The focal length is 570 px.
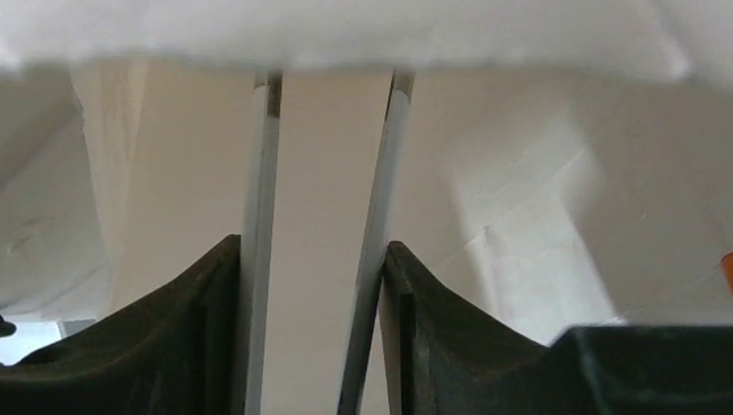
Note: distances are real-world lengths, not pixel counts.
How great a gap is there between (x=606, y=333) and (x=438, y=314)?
0.188 ft

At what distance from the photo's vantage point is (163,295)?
0.102 m

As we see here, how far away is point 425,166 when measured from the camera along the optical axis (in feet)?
0.705

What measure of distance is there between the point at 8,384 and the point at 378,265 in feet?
0.313

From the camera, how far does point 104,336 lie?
0.083m

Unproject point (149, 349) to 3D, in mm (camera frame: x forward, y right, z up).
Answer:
(75, -29, -19)

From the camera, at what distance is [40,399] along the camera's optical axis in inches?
1.81

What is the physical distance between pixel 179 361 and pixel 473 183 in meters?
0.152

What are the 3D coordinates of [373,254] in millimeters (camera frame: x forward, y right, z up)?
(134, 1, -11)

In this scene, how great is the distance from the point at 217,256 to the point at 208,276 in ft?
0.043

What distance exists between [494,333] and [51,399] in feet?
0.191

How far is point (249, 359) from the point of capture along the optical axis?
0.407ft

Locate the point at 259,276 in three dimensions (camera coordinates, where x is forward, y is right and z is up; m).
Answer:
(0.129, -0.024, -0.015)

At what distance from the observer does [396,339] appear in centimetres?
9.8

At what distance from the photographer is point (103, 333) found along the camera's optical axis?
8.4cm

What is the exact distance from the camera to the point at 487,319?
92 mm

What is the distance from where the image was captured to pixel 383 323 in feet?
0.416
